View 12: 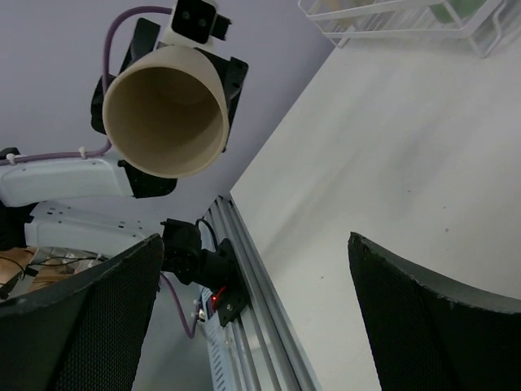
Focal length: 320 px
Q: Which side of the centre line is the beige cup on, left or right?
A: left
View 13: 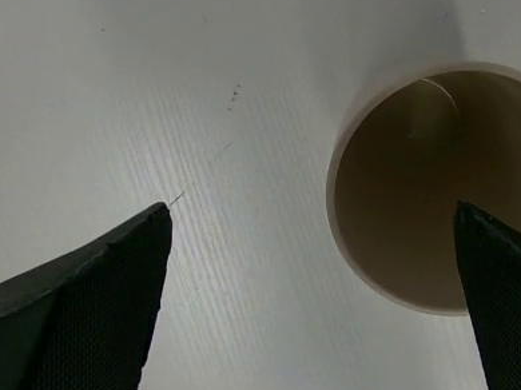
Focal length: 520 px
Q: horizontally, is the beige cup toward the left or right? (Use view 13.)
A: right
